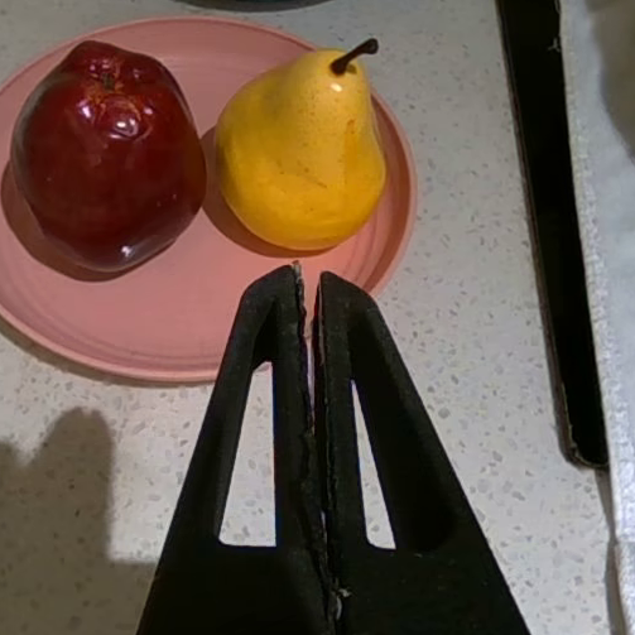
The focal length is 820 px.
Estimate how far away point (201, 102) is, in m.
0.400
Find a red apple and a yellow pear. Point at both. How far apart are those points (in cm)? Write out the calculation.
Red apple: pixel (106, 138), depth ~ 28.9 cm
Yellow pear: pixel (297, 131), depth ~ 30.2 cm
Offset across the image ~ 6.8 cm
Depth offset = 30.2 - 28.9 = 1.3 cm
Total distance = sqrt(offset across the image**2 + depth offset**2) = sqrt(6.8**2 + 1.3**2) = 6.9 cm
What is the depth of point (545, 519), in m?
0.305
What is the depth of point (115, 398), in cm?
33.1
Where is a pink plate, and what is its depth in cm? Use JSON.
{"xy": [140, 323], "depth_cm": 34.2}
